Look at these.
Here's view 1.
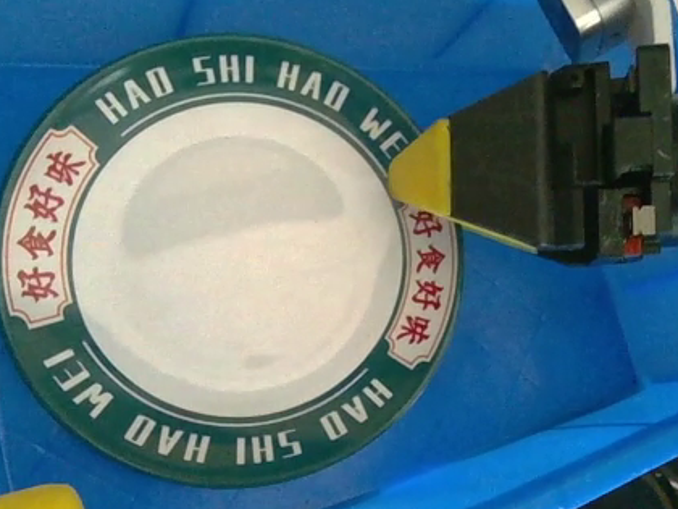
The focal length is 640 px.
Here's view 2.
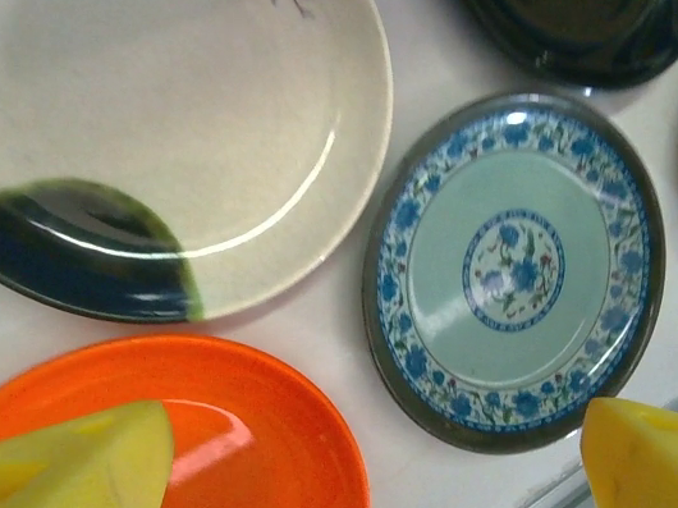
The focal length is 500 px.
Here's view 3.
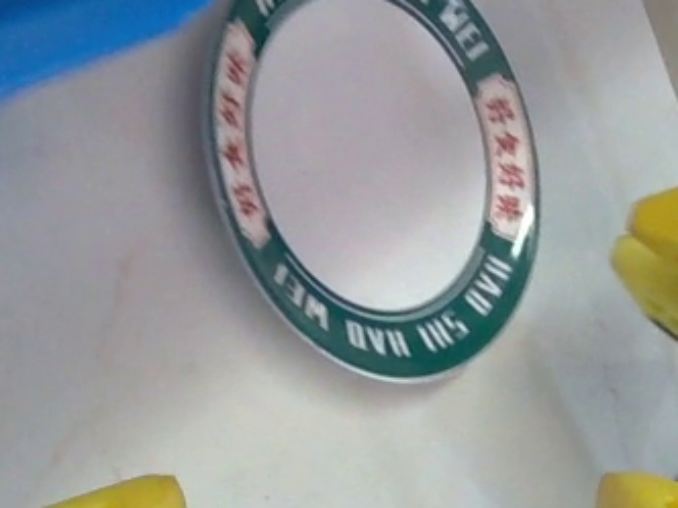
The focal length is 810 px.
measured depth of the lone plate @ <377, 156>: 324 millimetres
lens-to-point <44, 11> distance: 144 millimetres
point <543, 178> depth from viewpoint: 409 millimetres
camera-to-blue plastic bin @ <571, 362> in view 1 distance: 354 millimetres
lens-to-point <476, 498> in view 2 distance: 232 millimetres
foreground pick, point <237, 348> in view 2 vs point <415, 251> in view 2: point <237, 348> in view 2
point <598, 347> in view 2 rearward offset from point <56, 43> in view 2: 70 millimetres
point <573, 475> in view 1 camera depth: 223 millimetres
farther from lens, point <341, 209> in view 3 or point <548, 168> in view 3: point <548, 168> in view 3
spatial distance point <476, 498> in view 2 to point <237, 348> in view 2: 140 millimetres
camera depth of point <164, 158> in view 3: 266 millimetres
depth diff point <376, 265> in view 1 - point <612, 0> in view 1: 54 millimetres
